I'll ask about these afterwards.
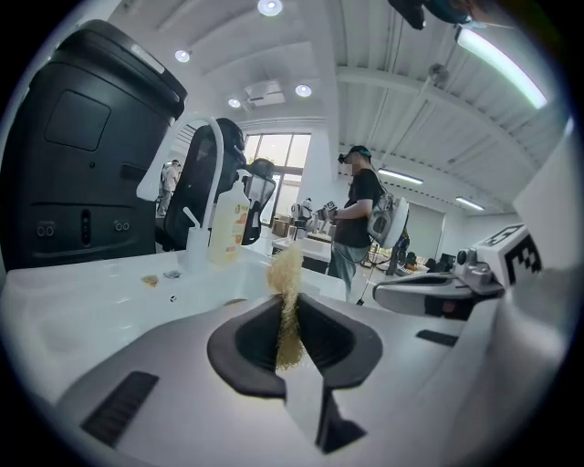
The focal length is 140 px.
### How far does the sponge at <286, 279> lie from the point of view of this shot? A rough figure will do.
Around 10 cm

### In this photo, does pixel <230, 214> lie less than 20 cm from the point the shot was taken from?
No

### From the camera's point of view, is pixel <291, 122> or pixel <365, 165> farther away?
Pixel <291, 122>

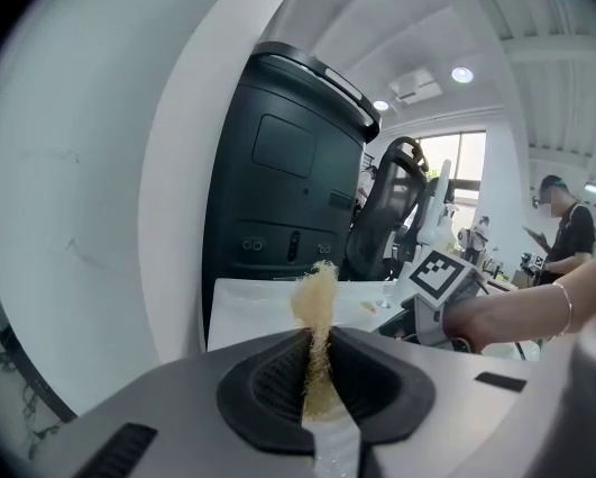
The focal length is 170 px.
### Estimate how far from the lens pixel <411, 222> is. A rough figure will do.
Around 108 cm

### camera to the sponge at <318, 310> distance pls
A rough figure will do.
Around 10 cm

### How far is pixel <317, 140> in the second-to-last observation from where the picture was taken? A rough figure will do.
Around 454 cm

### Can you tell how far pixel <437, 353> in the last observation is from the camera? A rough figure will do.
Around 5 cm

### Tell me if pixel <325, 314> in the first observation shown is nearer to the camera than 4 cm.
No

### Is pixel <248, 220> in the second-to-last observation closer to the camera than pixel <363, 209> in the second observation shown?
No

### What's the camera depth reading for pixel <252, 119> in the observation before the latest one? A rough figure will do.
Around 452 cm

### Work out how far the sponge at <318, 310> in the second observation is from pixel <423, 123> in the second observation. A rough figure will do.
Around 647 cm

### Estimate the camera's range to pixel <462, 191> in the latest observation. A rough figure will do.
Around 338 cm

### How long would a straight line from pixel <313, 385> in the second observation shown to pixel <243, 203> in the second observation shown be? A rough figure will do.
Around 37 cm

